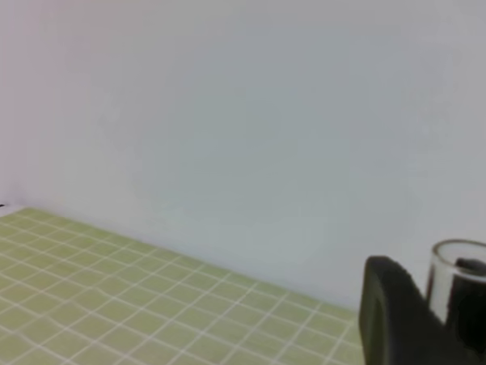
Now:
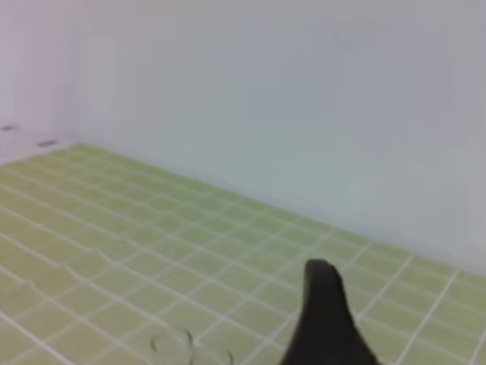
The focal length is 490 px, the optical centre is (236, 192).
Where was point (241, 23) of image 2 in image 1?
[172, 109]
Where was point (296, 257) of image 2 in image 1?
[224, 311]
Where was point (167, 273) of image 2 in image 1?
[112, 334]
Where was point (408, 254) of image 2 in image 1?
[317, 302]
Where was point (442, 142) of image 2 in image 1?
[336, 211]
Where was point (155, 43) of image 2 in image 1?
[98, 121]
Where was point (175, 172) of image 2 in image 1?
[119, 233]
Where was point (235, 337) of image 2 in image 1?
out of view
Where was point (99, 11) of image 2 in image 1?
[46, 91]
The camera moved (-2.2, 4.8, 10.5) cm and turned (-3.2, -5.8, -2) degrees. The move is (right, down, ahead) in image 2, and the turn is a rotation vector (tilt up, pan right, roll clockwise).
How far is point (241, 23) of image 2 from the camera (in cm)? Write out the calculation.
In image 1: (172, 109)
Lens distortion: small
Corrected for the turn = (172, 109) rotated by (3.2, 5.8, 2) degrees = (225, 80)
Shift in y = 80 - 23 = 57 px
Pixels from centre = 80 - 192 = -112 px
Depth = (focal length * move down - pixels from centre * move ahead) / shift = (490 * 4.8 - (-112) * 10.5) / 57 = (2352 - (-1176)) / 57 = 3528 / 57 = 61.9 cm
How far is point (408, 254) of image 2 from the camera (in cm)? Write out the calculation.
In image 1: (317, 302)
Lens distortion: small
Corrected for the turn = (317, 302) rotated by (3.2, 5.8, 2) degrees = (364, 279)
Shift in x = 364 - 408 = -44 px
Pixels from centre = 364 - 236 = 128 px
Depth = (focal length * move right - pixels from centre * move ahead) / shift = (490 * (-2.2) - 128 * 10.5) / (-44) = (-1078 - 1344) / (-44) = -2422 / (-44) = 55.0 cm
